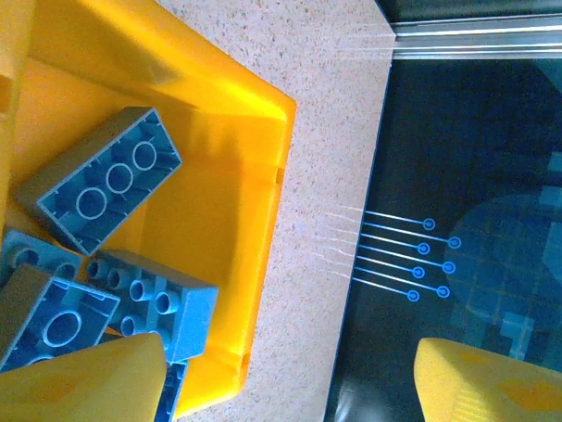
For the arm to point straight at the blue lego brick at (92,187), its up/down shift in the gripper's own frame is 0.020 m up.
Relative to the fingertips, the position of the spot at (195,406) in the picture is lower.
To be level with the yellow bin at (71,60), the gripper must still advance 0.070 m.
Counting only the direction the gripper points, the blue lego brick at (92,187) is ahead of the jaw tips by 0.066 m.
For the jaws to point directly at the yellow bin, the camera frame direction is up.
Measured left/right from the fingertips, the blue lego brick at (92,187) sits 0.080 m left.
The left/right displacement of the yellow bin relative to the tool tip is 0.078 m left.
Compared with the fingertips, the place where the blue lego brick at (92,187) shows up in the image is higher.
